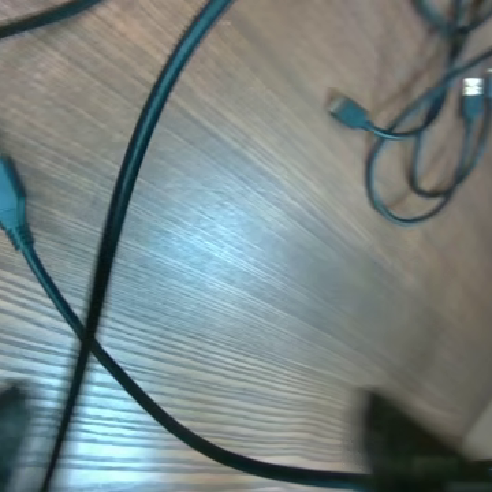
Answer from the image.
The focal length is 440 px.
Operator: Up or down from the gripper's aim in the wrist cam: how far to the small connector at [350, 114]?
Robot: 1.9 centimeters up
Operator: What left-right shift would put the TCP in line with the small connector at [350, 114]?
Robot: 10.6 centimeters to the right
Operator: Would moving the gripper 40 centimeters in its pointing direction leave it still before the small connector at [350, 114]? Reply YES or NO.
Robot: NO
